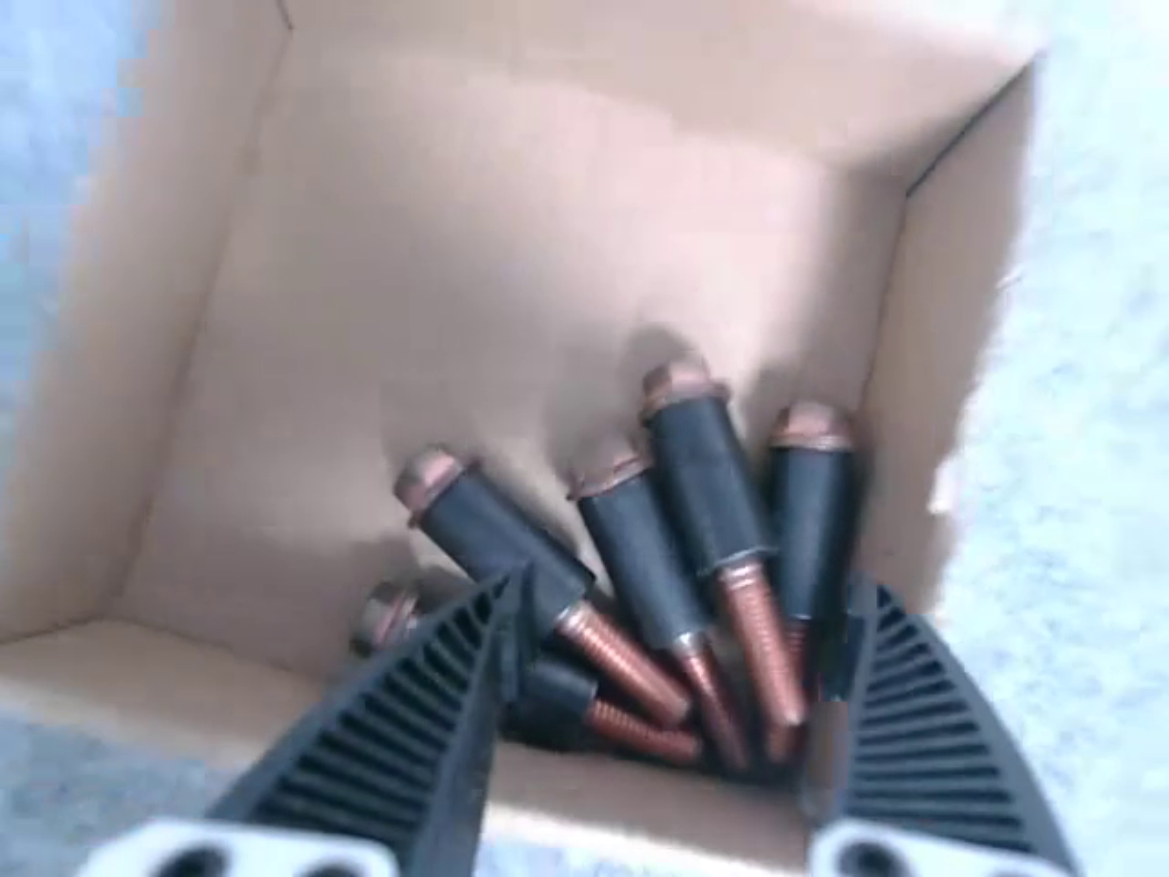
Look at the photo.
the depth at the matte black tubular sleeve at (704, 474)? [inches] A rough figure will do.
about 7 in
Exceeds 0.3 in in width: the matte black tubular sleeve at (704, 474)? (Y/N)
Y
